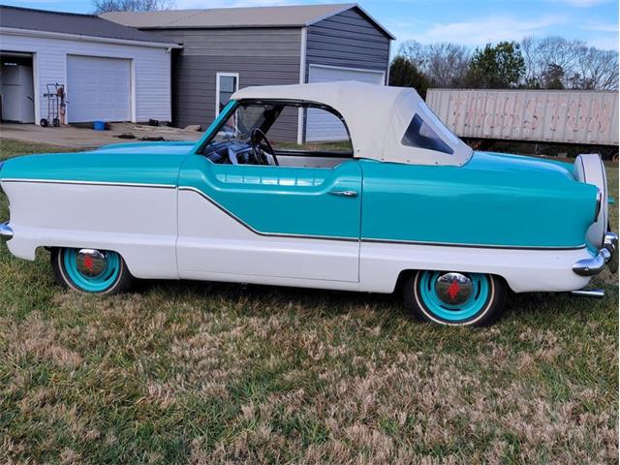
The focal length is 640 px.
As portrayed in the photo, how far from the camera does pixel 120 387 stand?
320cm

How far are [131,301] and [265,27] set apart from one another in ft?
55.2

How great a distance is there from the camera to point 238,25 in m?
20.2

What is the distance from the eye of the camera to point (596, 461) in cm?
269

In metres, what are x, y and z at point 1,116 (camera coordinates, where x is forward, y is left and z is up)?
(19.92, 9.53, 3.58)

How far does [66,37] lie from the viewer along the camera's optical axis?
18578mm

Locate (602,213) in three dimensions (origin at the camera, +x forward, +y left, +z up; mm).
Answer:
(3971, -1799, 116)

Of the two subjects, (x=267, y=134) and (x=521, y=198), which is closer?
(x=521, y=198)

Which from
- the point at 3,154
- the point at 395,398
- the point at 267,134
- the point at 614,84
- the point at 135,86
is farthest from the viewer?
the point at 614,84

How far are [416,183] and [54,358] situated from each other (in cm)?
225

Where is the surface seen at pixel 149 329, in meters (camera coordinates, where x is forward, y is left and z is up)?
(3.89, 0.97, -0.59)

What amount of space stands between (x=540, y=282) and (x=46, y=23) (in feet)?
63.0

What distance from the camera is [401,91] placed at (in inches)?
171

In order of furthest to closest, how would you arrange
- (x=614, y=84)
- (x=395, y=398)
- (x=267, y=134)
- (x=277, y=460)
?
1. (x=614, y=84)
2. (x=267, y=134)
3. (x=395, y=398)
4. (x=277, y=460)

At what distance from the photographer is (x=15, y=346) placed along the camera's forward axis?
11.7 feet

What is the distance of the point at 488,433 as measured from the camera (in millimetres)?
2865

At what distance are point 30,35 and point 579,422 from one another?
18.5 meters

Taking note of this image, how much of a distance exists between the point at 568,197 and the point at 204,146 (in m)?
2.28

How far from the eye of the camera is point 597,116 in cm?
1930

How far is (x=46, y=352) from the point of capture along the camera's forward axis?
11.6 ft

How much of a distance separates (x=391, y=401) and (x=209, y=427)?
88 cm

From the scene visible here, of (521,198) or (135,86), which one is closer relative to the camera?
(521,198)

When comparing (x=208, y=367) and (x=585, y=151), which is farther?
(x=585, y=151)
